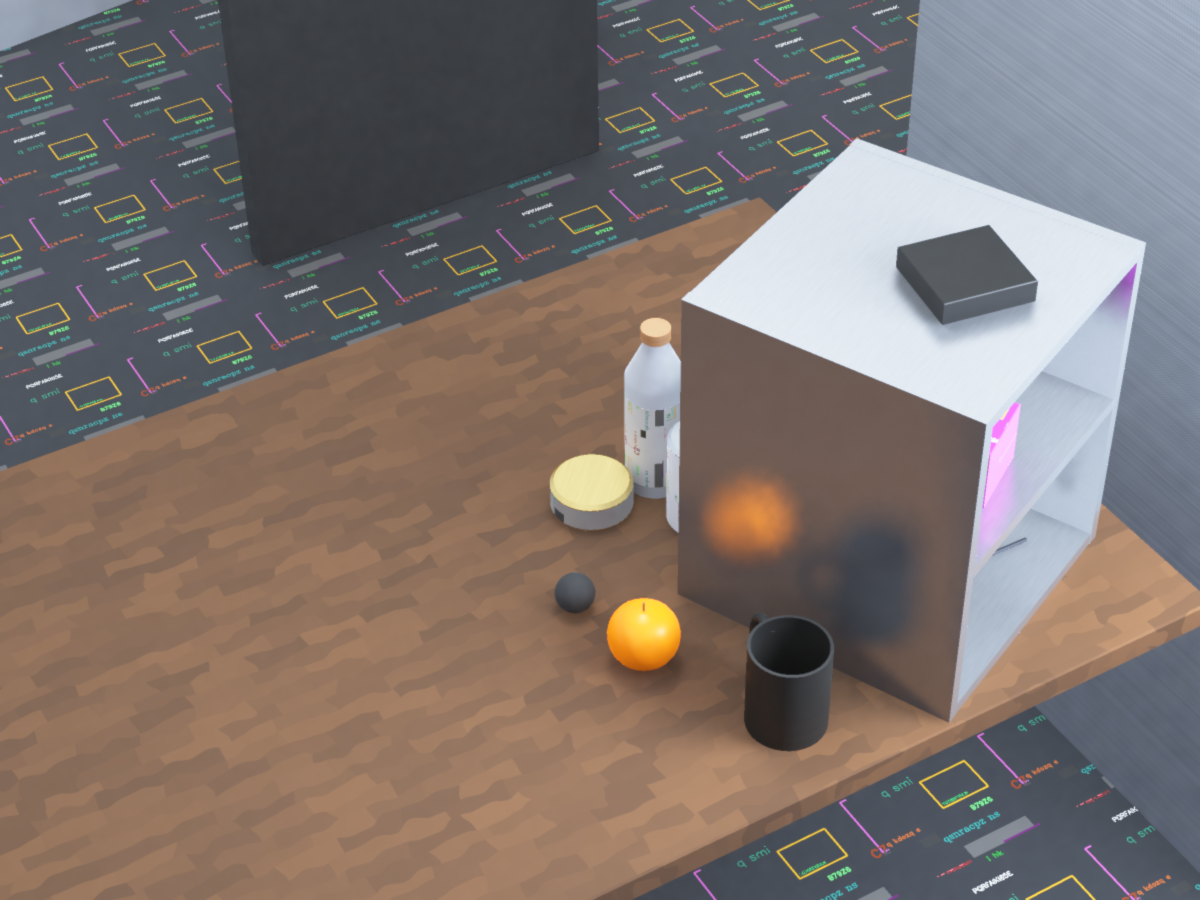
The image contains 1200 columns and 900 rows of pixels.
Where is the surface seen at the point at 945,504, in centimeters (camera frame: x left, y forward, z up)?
(-29.7, 205.0, -4.7)

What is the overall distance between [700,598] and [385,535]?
0.332m

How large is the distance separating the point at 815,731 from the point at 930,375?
36.9 cm

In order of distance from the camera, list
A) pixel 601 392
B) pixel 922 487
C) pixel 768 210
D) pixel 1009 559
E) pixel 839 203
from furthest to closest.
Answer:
pixel 768 210 > pixel 601 392 > pixel 1009 559 > pixel 839 203 > pixel 922 487

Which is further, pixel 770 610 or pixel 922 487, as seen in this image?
pixel 770 610

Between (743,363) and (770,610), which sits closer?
(743,363)

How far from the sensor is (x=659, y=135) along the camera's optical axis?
13.704 feet

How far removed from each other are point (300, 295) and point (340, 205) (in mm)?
176

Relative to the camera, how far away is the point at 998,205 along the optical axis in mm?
2202

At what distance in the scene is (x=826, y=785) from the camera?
2154 mm

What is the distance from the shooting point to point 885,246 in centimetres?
215.6

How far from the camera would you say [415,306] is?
3.816m

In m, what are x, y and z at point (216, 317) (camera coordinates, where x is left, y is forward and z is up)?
(0.612, 3.801, 0.212)

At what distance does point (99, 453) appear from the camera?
2.509 meters

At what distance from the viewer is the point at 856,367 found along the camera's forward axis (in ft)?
6.647

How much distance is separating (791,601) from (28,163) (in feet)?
7.596

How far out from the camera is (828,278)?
2121mm
